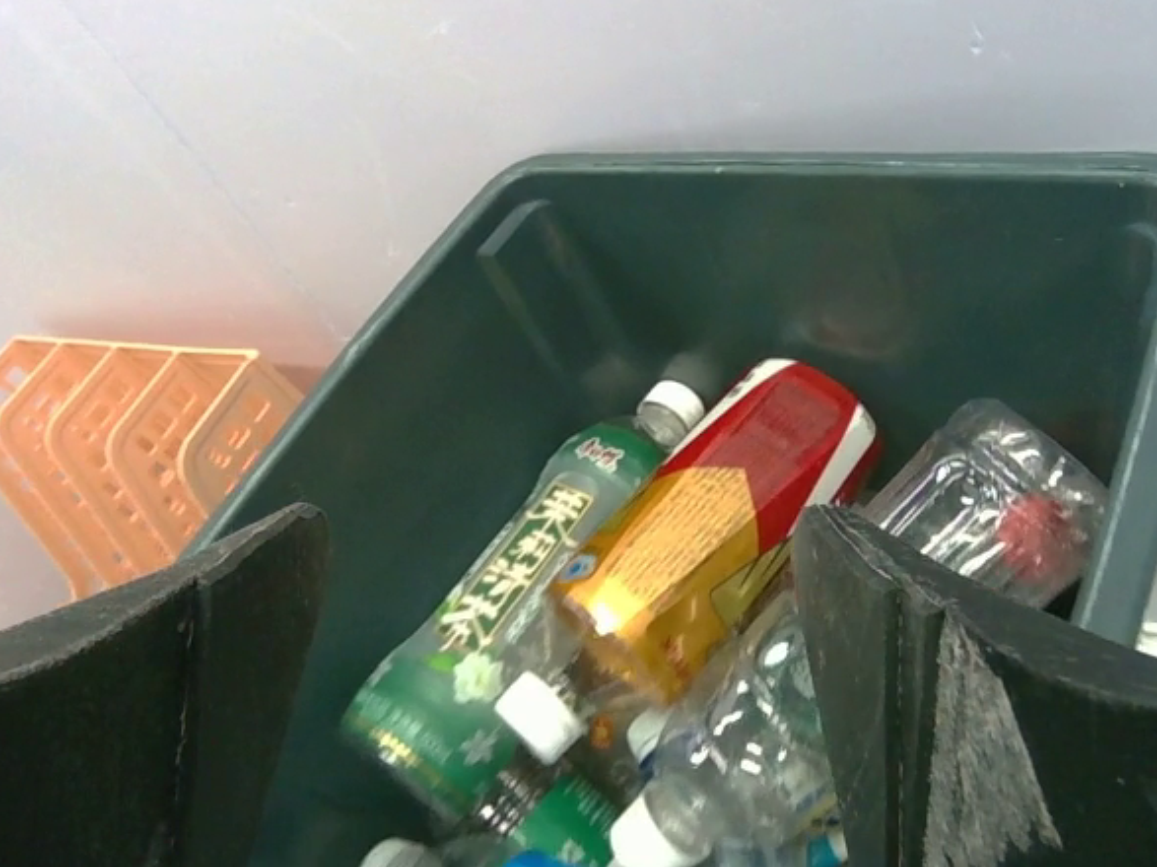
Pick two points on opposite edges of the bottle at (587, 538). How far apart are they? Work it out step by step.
Actual span: about 21.4 cm
Edges: (395, 774), (701, 401)
Apparent span = sqrt((701 - 395)^2 + (774 - 401)^2) = 482 px
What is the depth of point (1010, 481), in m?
0.290
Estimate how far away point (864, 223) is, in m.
0.290
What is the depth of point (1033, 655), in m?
0.079
